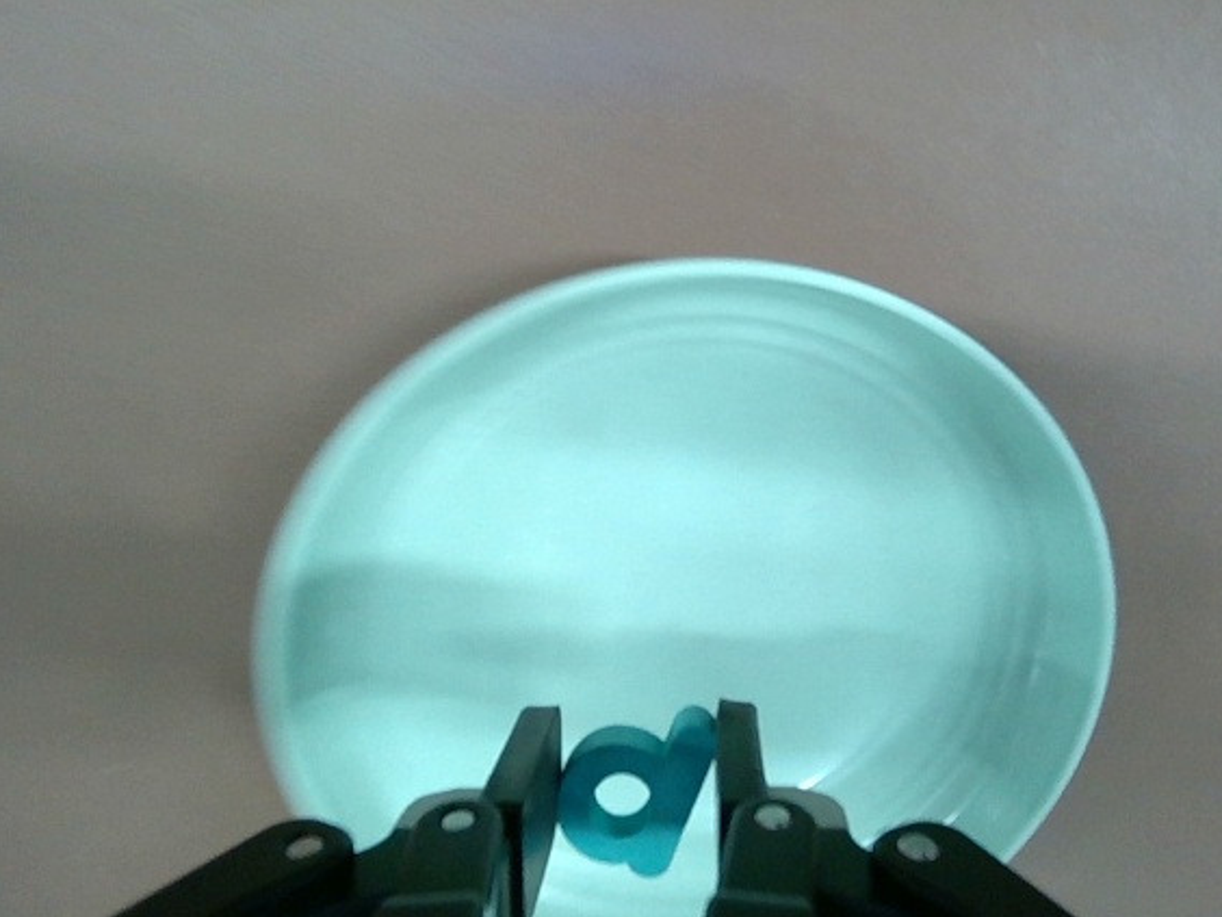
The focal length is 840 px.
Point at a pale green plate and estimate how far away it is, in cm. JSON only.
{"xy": [664, 486], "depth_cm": 20.3}
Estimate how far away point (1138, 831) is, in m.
0.256
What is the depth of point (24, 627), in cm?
20.6
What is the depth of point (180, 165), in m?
0.177
